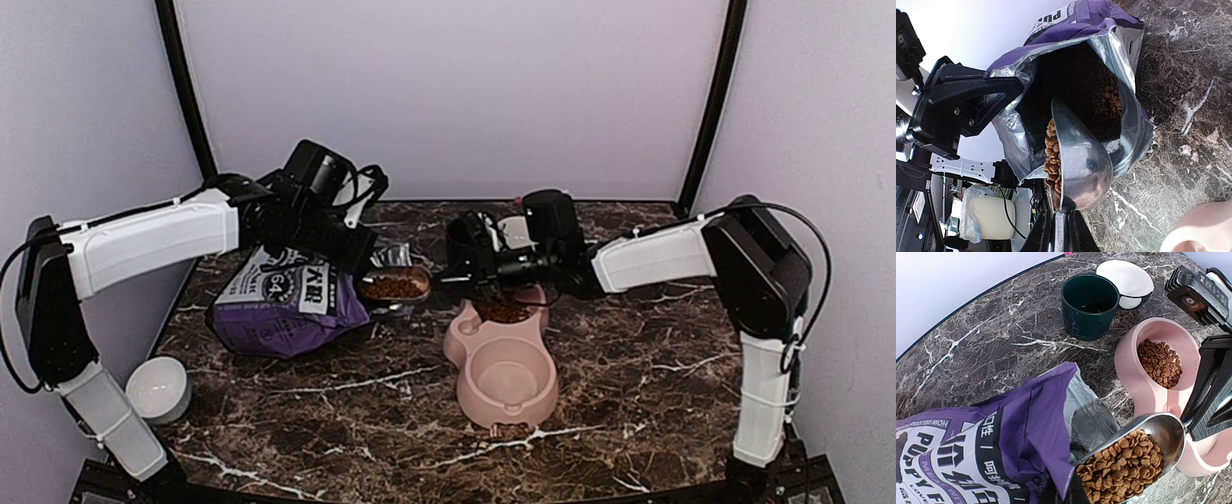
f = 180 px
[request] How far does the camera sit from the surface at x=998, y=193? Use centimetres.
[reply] 86.6 centimetres
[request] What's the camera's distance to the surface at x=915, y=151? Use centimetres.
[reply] 38.4 centimetres
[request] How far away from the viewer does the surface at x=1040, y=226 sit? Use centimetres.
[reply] 7.1 centimetres
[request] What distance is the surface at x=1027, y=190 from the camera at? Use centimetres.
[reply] 65.6 centimetres
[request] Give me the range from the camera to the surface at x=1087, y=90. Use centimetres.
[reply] 29.4 centimetres
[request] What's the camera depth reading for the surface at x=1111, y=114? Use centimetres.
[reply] 23.1 centimetres
